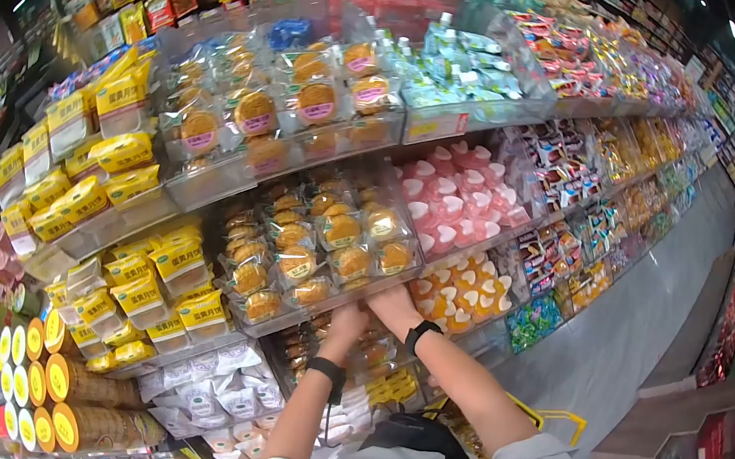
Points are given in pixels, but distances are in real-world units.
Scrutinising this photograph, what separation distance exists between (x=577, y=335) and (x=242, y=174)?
6.085ft

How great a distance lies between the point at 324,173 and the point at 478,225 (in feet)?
1.001

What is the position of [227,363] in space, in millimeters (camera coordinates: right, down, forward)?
(-245, 227, 458)

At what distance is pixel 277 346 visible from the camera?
588mm

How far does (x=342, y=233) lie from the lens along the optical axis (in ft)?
1.477

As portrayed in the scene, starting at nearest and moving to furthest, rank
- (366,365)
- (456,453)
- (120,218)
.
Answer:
1. (120,218)
2. (456,453)
3. (366,365)

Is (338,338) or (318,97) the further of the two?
(338,338)

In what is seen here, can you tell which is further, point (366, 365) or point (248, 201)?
point (366, 365)

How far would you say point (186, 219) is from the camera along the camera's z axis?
1.287 ft

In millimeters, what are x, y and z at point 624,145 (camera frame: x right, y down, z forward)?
(876, -316, 753)

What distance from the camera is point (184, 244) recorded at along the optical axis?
1.145ft

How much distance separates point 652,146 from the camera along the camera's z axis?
79.3 cm

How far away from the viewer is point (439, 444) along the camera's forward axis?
1.308 feet

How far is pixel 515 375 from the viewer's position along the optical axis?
1335mm

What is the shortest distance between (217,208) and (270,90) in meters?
0.209

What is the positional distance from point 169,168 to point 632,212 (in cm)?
137.9

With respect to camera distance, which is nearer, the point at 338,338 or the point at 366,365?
the point at 338,338

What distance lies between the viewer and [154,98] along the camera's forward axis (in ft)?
0.953

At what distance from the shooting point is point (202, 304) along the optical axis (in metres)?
0.371

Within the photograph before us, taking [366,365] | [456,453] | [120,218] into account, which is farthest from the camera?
[366,365]

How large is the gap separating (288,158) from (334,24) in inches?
11.87

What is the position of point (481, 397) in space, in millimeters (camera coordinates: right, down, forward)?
(136, 195, 305)

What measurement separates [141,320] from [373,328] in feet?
1.463
